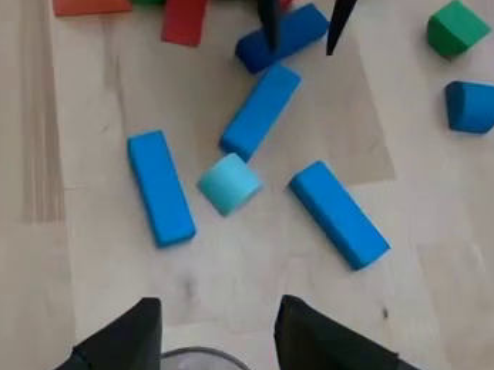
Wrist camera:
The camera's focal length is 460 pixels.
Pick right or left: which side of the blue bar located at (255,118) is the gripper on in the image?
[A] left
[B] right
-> A
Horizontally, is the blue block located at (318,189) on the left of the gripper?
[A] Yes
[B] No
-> B
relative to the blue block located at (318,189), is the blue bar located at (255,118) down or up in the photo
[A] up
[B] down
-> A
